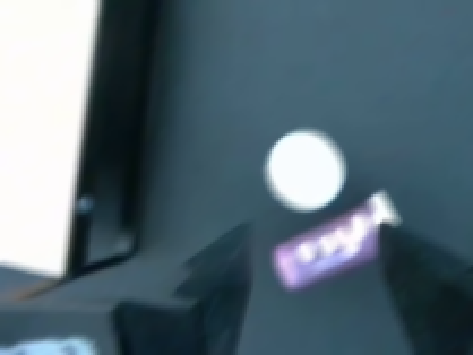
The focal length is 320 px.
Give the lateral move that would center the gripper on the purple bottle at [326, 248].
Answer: 1.2cm to the right.
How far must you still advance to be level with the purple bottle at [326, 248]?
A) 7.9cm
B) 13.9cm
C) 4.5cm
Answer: C
